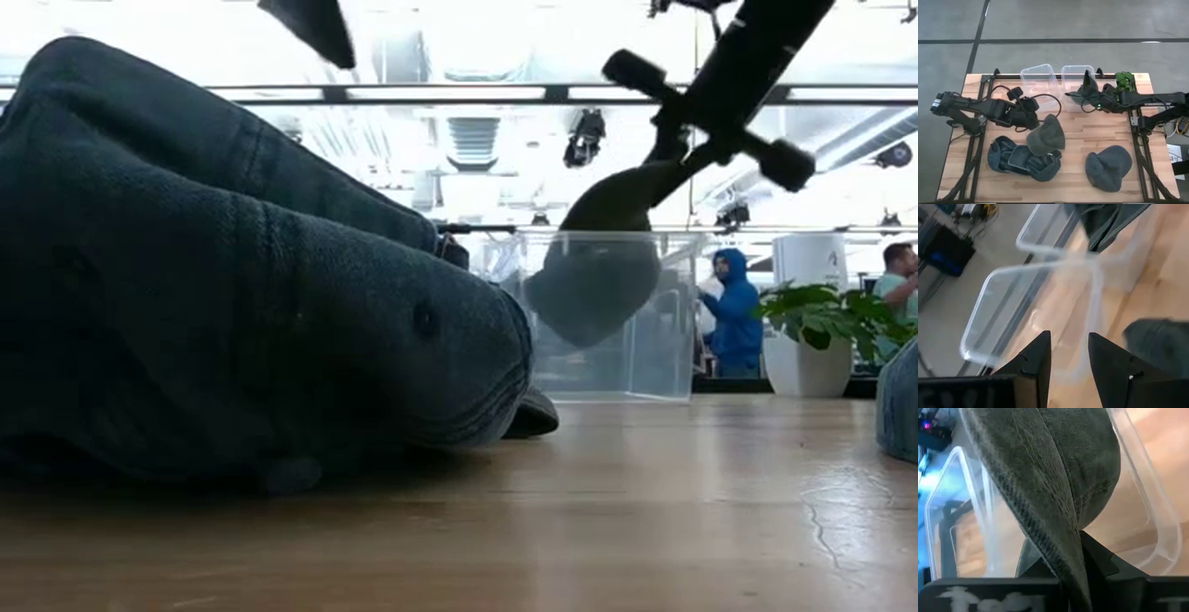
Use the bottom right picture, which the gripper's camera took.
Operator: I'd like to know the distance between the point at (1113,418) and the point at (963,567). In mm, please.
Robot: 580 millimeters
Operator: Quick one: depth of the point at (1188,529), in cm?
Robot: 21.9 centimeters
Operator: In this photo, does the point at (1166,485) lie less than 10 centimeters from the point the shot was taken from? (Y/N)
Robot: N
